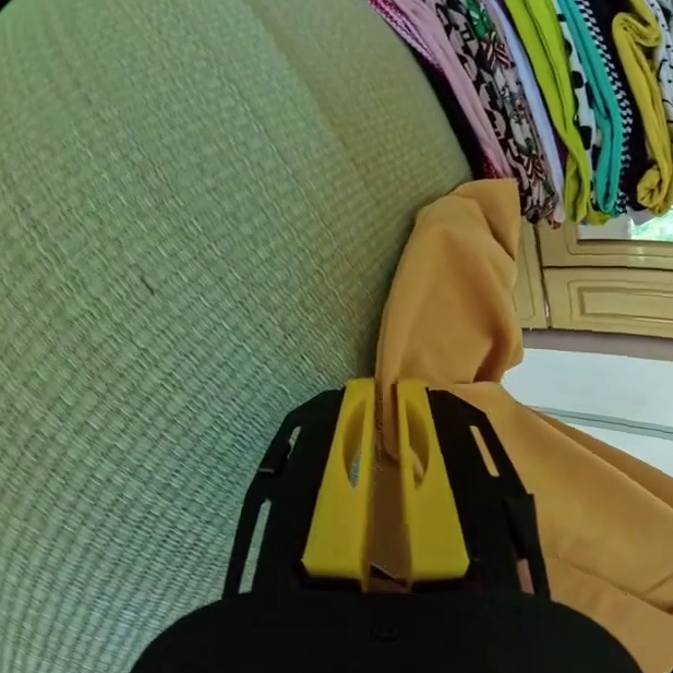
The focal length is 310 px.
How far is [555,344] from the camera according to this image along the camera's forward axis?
1.306 metres

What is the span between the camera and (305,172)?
17.0cm

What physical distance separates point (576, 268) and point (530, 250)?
0.706 ft

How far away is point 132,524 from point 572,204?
464 millimetres

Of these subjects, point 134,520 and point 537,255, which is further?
point 537,255

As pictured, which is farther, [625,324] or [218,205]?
[625,324]

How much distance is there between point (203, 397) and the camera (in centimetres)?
12.5

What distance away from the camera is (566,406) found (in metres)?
1.499

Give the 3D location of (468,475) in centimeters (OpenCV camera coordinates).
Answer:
(3.5, 3.7, 7.2)

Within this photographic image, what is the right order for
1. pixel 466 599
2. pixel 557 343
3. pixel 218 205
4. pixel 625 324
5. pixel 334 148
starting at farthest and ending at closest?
pixel 557 343
pixel 625 324
pixel 334 148
pixel 218 205
pixel 466 599

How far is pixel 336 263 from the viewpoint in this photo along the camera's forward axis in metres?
0.184

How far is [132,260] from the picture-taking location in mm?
107

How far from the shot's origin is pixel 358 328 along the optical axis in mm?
192

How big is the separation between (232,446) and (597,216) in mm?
430

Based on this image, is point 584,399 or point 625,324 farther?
point 584,399

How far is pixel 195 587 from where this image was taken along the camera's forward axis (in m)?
0.109

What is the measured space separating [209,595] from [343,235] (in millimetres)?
213

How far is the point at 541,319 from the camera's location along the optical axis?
4.331 ft

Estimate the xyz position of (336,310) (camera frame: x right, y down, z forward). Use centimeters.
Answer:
(0.0, -1.5, 18.1)

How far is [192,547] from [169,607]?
3.6 cm

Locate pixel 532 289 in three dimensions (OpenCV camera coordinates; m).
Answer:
(0.891, -0.252, 1.240)

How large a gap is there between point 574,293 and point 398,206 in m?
1.341

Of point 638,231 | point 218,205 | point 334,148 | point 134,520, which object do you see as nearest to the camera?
point 134,520
